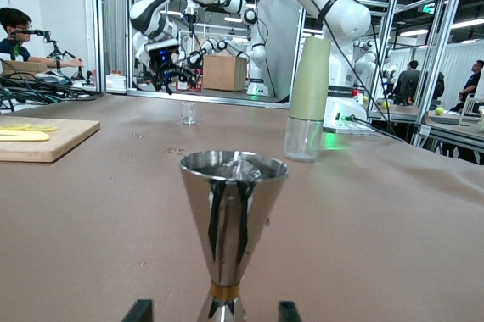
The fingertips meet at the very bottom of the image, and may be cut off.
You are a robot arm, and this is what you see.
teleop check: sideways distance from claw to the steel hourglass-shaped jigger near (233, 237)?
0.01 m right
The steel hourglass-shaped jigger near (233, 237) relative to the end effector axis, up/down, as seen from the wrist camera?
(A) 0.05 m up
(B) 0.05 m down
A
